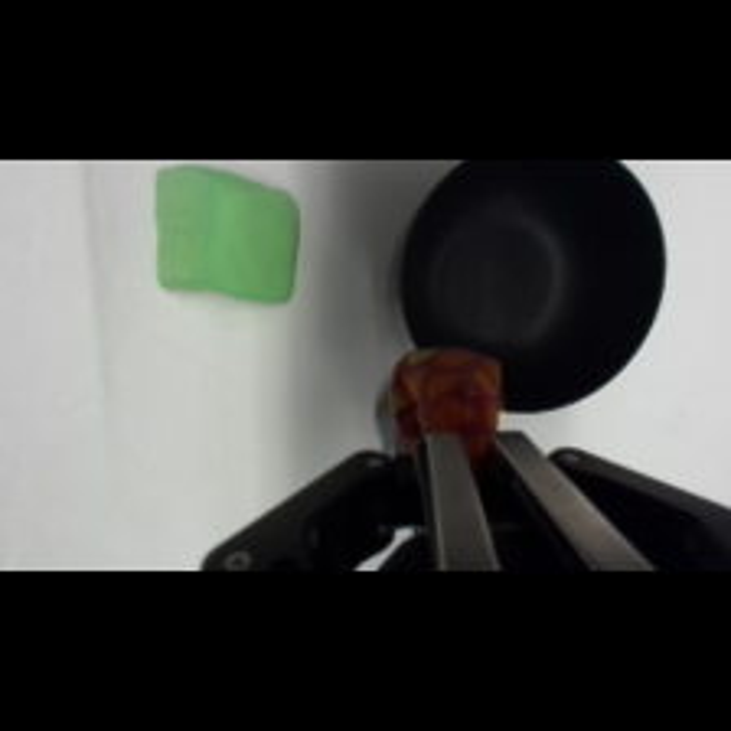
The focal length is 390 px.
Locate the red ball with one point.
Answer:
(445,393)

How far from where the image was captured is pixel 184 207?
25.7 cm

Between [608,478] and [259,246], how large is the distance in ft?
0.80

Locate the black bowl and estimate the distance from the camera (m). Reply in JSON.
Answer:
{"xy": [540, 269], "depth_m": 0.311}

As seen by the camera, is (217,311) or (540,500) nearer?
(540,500)

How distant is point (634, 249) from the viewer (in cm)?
26.2

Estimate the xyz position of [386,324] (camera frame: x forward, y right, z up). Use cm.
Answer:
(31.8, 1.6, 3.7)

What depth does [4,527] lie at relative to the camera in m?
0.33

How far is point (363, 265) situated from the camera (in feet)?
1.01

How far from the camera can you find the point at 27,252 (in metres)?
0.29

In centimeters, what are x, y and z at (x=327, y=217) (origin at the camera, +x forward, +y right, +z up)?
(29.9, -2.9, 11.6)

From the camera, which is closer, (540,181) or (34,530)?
(540,181)

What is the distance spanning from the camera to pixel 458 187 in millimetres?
266

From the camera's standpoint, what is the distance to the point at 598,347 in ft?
0.94

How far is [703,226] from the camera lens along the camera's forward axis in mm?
321

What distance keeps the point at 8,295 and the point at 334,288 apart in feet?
0.79

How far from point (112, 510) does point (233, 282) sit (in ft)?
0.74

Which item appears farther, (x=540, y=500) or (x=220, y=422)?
(x=220, y=422)

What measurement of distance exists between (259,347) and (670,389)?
35.6cm
